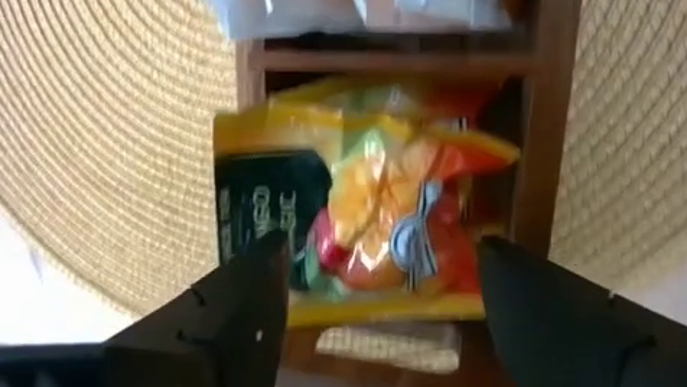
In this image, the depth of the point at (462, 357) is roughly 132 millimeters.
In the real scene, the yellow-red sachet at (378, 220) and the point at (68, 289) are separated by 193 millimeters, point to point.
The camera sees the yellow-red sachet at (378, 220) at a depth of 122 millimeters.
The point at (68, 289) sits 238 millimeters from the camera.
As the crow flies, the point at (19, 338) to the point at (295, 379) is 211 millimeters.
From the look of it, the point at (295, 379) is 133 millimeters from the camera.
